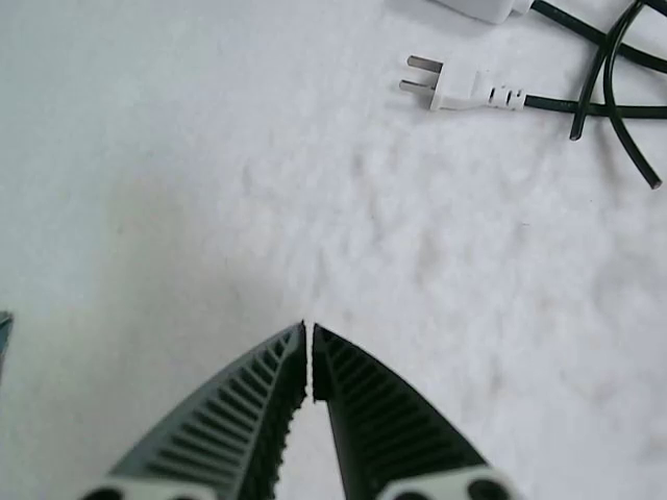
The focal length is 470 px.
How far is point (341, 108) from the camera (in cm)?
21.5
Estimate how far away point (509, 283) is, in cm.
18.0
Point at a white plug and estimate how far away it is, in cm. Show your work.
Pixel: (462, 88)
Edges: (402, 81), (523, 91)
Apparent span = √((523 − 402)² + (91 − 81)²) = 121 px
True span ≈ 5.1 cm
Depth = focal length × true span / apparent span = 470 × 5.1 / 121 = 19.8 cm
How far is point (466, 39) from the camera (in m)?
0.21
